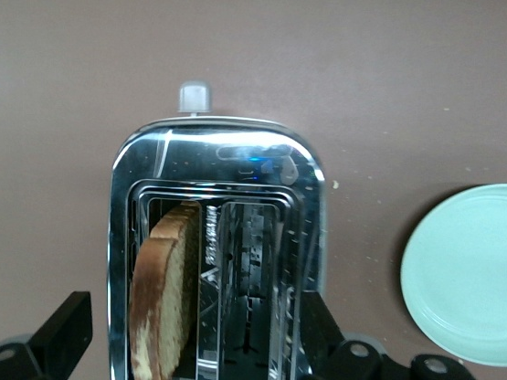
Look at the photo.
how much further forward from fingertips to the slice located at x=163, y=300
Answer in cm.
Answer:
4.1 centimeters
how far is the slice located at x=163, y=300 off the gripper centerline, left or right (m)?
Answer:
0.023 meters left
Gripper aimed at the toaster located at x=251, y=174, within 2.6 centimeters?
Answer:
no
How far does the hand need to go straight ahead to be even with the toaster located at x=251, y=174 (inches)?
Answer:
2.8 inches
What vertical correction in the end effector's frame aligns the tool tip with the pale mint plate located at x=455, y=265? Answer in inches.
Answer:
2.8 inches down
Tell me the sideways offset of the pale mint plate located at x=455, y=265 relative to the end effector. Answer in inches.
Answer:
10.8 inches right
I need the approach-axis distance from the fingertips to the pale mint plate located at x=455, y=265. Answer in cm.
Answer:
22.3 centimeters
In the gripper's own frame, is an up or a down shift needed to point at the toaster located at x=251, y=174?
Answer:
up
